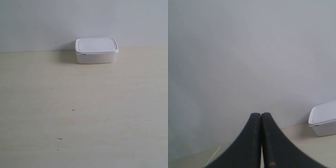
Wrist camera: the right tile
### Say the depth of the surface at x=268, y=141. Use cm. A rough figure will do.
That's 8 centimetres.

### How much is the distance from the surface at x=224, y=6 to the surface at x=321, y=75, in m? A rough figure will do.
Somewhere around 0.49 metres.

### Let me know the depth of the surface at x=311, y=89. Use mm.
About 732 millimetres.

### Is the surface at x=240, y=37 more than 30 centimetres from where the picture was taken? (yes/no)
yes

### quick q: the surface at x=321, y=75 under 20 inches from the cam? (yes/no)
no

